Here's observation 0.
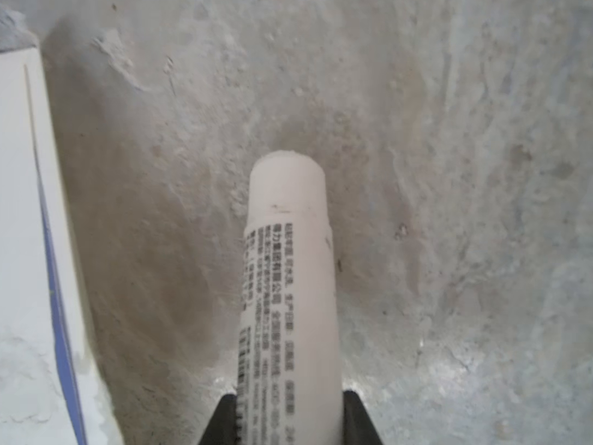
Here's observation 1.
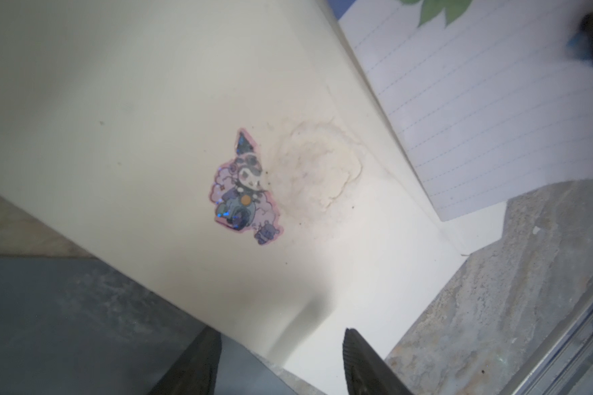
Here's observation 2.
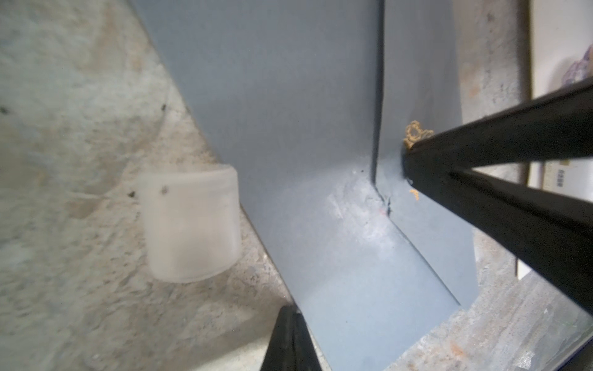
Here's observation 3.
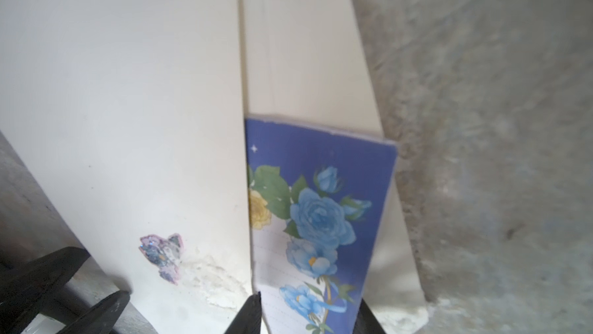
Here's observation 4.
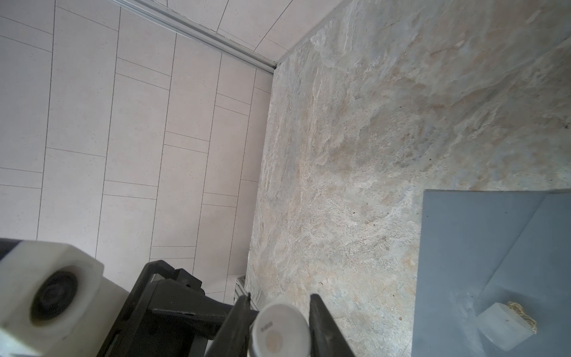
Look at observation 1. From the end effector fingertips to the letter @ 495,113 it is 0.12m.
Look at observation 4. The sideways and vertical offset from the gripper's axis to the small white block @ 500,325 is 0.19m to the right and 0.08m down.
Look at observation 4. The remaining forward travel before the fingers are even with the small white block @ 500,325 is 0.04m.
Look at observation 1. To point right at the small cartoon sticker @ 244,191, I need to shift 0.01m to the left and 0.05m up.
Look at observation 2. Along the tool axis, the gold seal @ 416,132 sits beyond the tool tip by 0.03m.
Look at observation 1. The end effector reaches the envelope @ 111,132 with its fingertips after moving 0.05m to the left, 0.08m up and 0.01m forward.
